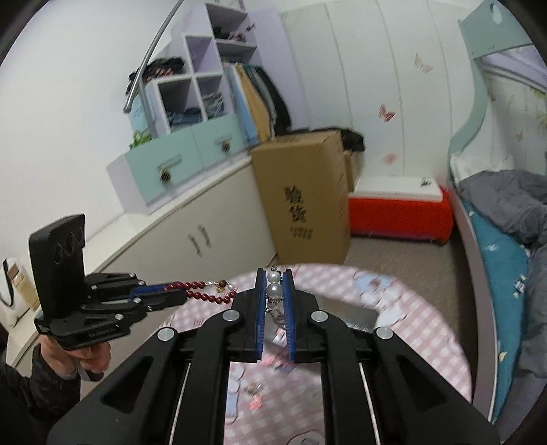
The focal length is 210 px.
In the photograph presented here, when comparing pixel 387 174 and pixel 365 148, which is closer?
pixel 365 148

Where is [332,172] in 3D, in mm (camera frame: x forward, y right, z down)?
(996, 293, -253)

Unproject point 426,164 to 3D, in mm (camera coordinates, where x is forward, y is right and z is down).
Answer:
(1224, 1138, -439)

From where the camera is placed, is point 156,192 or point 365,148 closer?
point 156,192

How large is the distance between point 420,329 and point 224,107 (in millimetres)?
1366

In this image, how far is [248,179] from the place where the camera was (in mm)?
1167

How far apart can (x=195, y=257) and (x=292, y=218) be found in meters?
0.595

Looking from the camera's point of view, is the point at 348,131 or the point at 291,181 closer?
the point at 291,181

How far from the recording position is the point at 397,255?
124.9 centimetres

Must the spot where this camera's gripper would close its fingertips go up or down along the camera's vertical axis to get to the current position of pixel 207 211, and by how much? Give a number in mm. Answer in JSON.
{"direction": "up", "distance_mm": 91}

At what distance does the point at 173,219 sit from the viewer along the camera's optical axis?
2.591 ft

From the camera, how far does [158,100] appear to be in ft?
2.419

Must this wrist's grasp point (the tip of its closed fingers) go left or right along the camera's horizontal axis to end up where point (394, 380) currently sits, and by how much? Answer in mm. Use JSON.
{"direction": "right", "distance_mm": 36}

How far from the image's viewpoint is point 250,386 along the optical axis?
9.28 inches

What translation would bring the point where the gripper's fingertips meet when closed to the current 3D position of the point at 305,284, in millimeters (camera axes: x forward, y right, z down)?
(257, 60, 80)

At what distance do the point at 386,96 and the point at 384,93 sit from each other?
0.024 meters

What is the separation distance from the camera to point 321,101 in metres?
1.378

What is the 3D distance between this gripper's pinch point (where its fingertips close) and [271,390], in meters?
0.218

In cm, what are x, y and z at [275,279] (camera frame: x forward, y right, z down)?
(11.7, 0.1, 3.2)

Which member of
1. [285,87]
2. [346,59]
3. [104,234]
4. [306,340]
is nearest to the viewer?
[306,340]

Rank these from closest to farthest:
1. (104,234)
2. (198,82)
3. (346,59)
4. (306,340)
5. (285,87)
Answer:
(306,340) < (104,234) < (198,82) < (346,59) < (285,87)

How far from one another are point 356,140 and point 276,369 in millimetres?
1347

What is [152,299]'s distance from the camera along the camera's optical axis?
0.537 ft

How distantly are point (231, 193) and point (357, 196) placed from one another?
32.51 inches

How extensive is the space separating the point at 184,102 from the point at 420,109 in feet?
4.984

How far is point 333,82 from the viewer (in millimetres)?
1246

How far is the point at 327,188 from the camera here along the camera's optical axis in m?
1.016
